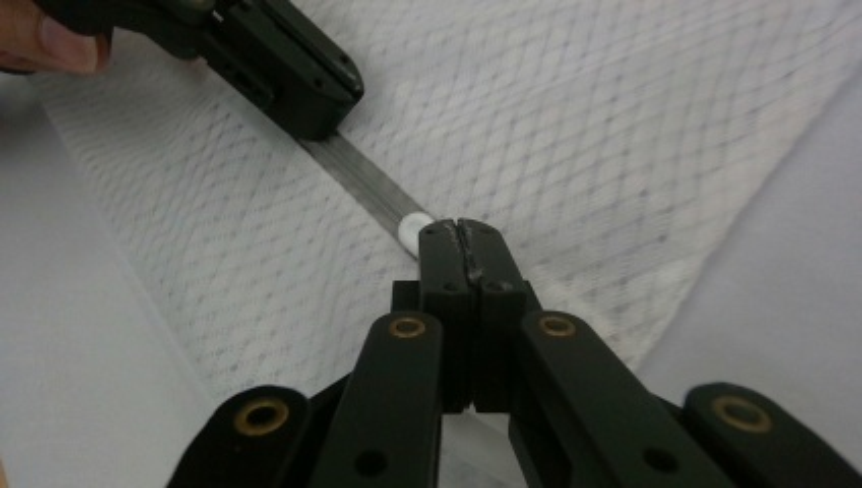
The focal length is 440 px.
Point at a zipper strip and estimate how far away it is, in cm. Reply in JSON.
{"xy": [360, 177], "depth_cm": 14.6}
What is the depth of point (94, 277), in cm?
16.0
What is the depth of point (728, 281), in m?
0.107
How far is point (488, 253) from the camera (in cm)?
8.5
